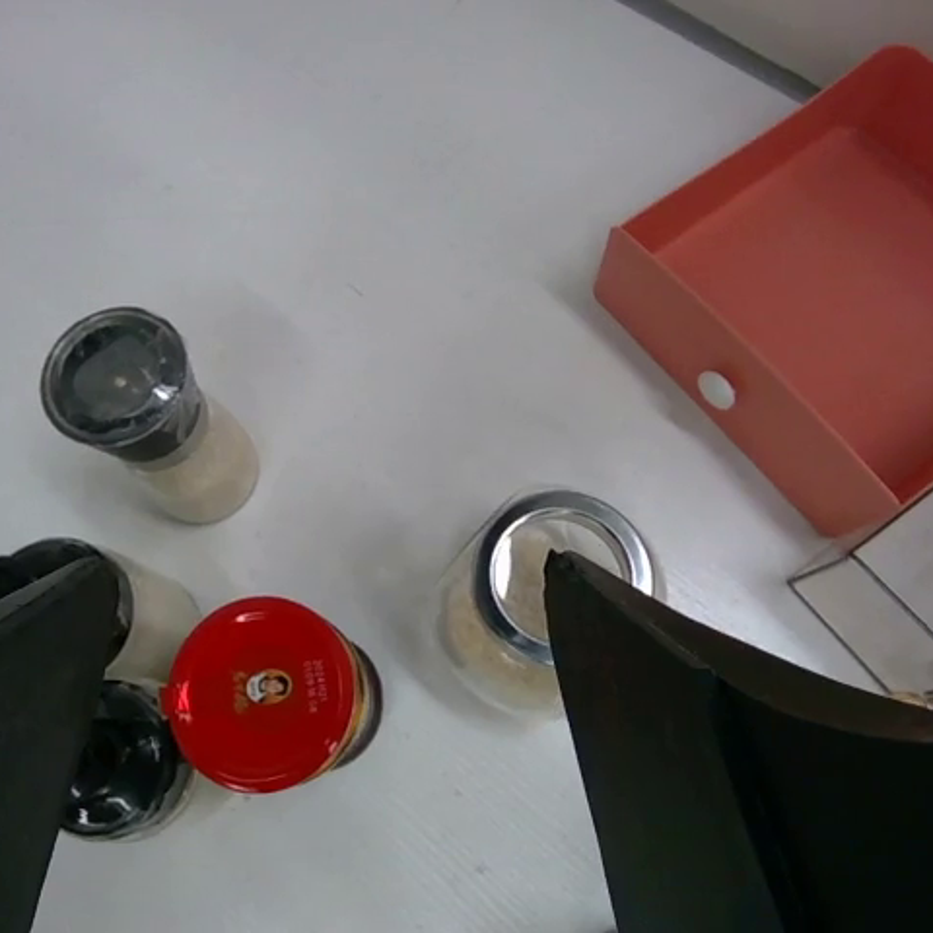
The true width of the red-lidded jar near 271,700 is 7 centimetres.
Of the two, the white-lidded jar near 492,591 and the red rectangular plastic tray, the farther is the red rectangular plastic tray.
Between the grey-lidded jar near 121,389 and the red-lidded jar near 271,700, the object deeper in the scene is the grey-lidded jar.
